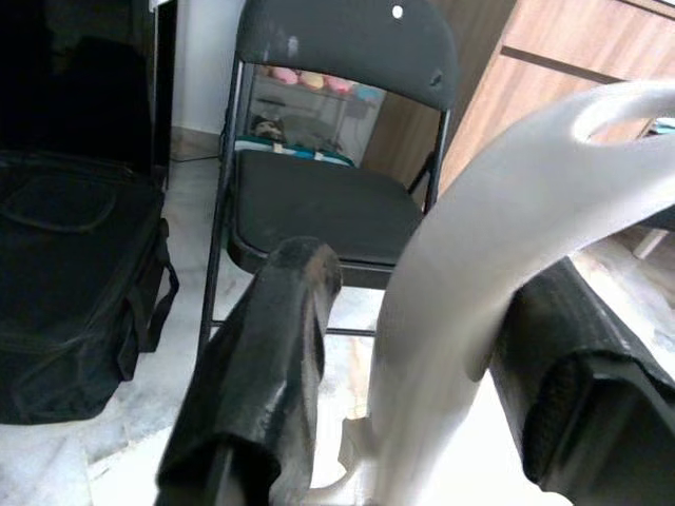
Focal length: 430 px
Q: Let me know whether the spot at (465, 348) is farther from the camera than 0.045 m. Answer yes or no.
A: yes
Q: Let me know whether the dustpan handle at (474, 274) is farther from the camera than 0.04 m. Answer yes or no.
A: yes
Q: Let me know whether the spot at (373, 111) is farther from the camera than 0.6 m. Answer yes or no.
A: yes
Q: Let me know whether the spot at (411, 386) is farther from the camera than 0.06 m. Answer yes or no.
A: yes
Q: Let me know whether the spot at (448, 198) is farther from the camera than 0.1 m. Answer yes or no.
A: no
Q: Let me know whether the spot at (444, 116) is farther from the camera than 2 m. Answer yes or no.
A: no
